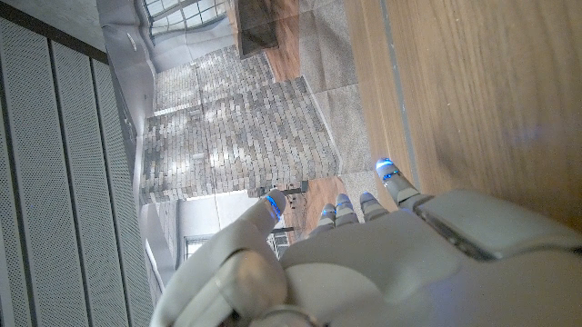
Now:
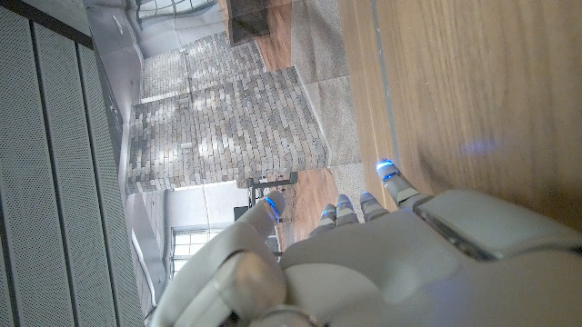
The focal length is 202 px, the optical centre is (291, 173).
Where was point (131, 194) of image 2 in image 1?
[145, 205]
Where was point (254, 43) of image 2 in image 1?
[263, 55]
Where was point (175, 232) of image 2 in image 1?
[187, 242]
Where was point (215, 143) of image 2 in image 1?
[226, 153]
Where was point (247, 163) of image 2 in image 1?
[258, 172]
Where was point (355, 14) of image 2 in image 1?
[365, 26]
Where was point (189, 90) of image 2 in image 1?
[200, 102]
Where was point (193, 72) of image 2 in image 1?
[204, 84]
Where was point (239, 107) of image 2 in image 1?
[249, 118]
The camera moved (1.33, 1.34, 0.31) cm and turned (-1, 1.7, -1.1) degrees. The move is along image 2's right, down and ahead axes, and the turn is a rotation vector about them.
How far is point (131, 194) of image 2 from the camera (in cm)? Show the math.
Same point in image 1: (145, 205)
Lens distortion: small
With the camera's turn undone = (145, 205) rotated by (1, -1.7, 1.1) degrees = (135, 199)
Disparity in y = 199 - 194 = 5 px, too small to triangulate
Depth by eye ≈ 71.2 cm
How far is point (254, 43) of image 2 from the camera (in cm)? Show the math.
Same point in image 1: (263, 55)
Lens distortion: small, but non-square pixels can throw off triangulation
Depth by eye ≈ 58.3 cm
